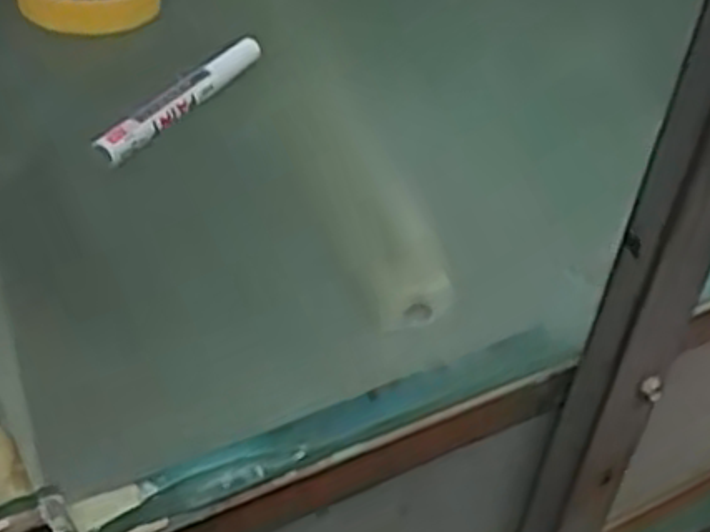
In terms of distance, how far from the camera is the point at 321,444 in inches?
16.49

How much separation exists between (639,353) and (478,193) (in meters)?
0.26

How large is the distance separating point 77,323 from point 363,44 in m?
0.27

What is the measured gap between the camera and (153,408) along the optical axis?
0.70 m

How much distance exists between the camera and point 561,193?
0.72 m

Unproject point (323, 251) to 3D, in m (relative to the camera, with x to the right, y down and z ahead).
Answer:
(-0.021, -0.009, 0.709)

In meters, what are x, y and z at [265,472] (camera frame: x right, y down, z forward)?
(-0.034, 0.079, 0.407)

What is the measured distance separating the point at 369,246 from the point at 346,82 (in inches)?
4.30

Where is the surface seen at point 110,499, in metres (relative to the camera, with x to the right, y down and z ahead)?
(-0.088, 0.084, 0.384)

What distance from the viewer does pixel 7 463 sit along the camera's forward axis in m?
0.39

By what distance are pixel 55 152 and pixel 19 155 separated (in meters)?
0.02

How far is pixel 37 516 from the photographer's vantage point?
15.11 inches

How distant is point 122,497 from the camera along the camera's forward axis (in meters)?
0.39

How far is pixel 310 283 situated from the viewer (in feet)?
2.34

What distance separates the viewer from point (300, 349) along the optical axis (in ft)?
2.40

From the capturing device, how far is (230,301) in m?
0.70

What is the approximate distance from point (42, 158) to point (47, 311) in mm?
98
